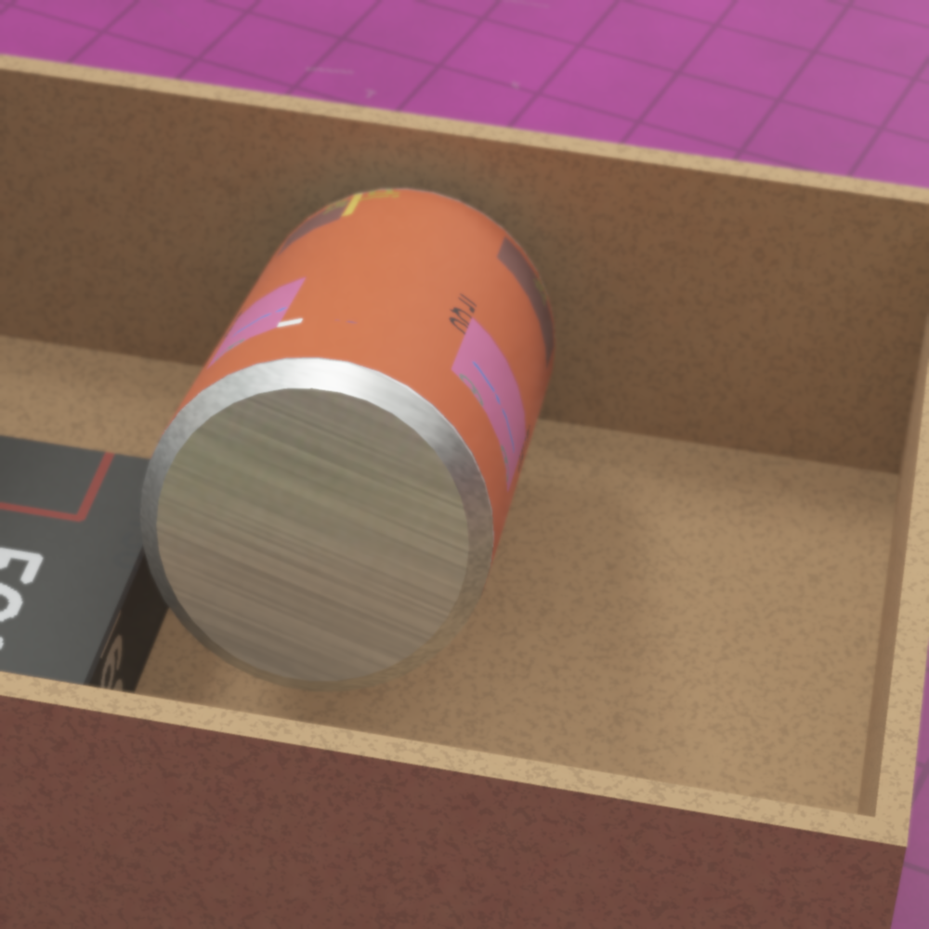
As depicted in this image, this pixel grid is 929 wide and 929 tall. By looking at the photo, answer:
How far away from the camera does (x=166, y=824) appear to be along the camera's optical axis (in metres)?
0.55

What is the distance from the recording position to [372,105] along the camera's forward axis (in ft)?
2.74

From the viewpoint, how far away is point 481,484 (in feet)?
1.91

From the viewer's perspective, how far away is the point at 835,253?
0.69 meters

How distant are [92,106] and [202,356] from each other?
0.07 meters

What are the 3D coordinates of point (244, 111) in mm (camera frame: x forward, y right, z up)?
(691, -47, 76)

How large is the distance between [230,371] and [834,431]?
18.1 centimetres

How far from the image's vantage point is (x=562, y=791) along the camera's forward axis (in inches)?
20.77

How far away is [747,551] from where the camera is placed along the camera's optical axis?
2.274 feet

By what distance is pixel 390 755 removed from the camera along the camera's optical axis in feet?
1.74

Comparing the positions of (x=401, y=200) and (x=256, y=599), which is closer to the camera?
(x=256, y=599)

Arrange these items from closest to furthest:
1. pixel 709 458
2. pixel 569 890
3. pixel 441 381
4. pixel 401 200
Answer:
pixel 569 890 < pixel 441 381 < pixel 401 200 < pixel 709 458

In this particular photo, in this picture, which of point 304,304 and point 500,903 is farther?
point 304,304

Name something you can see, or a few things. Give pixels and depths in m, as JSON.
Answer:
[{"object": "can", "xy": [353, 444], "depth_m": 0.578}]

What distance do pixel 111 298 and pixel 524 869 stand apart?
0.23 meters

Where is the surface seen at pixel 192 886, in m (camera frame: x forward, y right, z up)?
(0.557, -0.047, -0.073)

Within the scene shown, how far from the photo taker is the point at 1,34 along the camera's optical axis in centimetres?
85.3

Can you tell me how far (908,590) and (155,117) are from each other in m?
0.21
